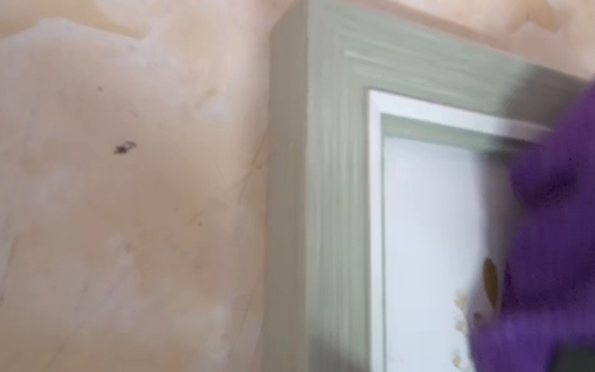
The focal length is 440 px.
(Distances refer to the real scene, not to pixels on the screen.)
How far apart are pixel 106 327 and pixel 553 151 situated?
114 mm

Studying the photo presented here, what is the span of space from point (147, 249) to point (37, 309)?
0.073ft

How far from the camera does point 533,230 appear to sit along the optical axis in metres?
0.113

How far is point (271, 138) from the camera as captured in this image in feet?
0.359

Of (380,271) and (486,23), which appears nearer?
(380,271)

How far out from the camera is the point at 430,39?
0.115 meters

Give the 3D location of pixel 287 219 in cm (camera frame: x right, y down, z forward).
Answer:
(-0.2, 0.7, 9.8)

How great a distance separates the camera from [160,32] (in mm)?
102

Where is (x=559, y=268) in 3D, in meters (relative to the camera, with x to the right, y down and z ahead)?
(0.067, 0.020, 0.109)

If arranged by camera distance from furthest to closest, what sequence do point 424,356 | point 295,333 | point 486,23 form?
point 486,23 → point 424,356 → point 295,333

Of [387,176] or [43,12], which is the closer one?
[43,12]

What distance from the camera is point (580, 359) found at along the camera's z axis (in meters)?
0.102

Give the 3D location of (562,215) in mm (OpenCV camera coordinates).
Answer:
(67, 7, 108)

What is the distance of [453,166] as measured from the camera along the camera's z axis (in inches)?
4.91

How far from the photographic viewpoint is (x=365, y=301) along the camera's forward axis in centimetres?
9.4

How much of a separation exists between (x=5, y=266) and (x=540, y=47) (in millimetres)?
179

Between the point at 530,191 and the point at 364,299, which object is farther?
the point at 530,191

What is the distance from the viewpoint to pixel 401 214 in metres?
0.115

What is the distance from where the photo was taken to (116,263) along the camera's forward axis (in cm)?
9.3

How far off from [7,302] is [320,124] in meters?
0.068

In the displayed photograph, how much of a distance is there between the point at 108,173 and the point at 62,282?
0.022m

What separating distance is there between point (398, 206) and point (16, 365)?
0.088 meters

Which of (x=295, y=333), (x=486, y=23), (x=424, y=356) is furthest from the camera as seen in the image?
(x=486, y=23)
